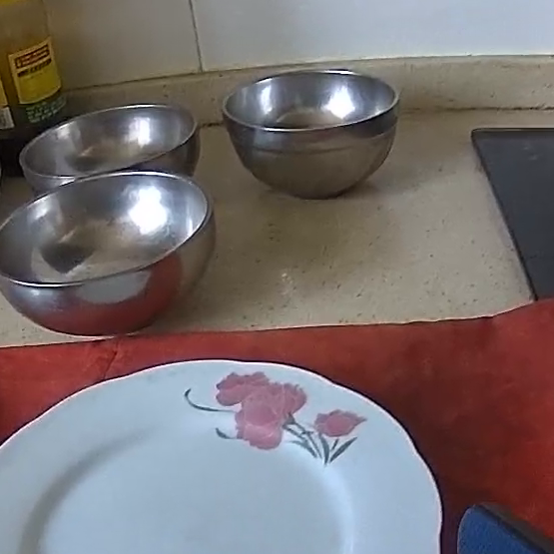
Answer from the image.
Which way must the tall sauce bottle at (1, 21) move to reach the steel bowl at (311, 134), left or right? right
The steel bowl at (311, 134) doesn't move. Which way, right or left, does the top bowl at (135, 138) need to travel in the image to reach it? right
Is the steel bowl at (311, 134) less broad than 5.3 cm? no
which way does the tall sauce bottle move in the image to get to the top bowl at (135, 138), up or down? down
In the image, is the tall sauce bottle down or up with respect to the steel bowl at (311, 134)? up
